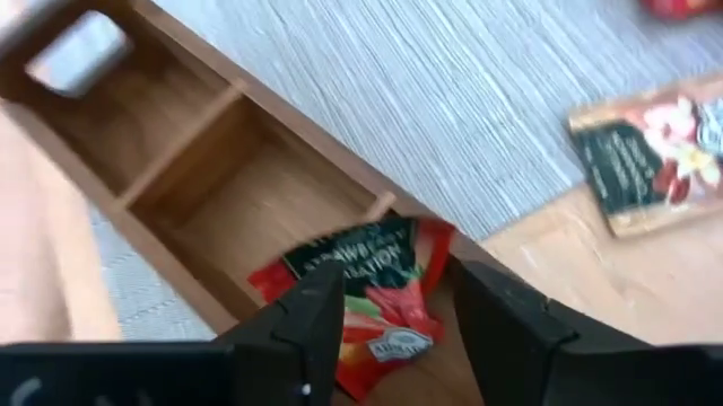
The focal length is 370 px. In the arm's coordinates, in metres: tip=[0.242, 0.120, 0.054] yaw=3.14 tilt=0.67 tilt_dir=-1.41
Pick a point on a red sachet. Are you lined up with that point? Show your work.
Red sachet: at (362, 294)
Spot straight below the gripper: (398, 269)
Offset right in the picture ≈ -0.011 m
Offset up in the picture ≈ -0.008 m
Picture right, in the arm's axes = (cos(yaw), sin(yaw)) = (cos(3.14), sin(3.14)) = (-1.000, 0.002)
Picture up, in the arm's axes = (-sin(yaw), cos(yaw)) = (-0.002, -1.000)
Move = offset right × picture right + offset up × picture up = -0.011 × (-1.000, 0.002) + (-0.008) × (-0.002, -1.000) = (0.011, 0.008) m
Target = tip + move = (0.242, 0.120) + (0.011, 0.008) = (0.253, 0.128) m
Distance to move = √(0.011² + 0.008²) = 0.014 m
Lined up (within 0.02 m)? 0.014 < 0.02, so yes
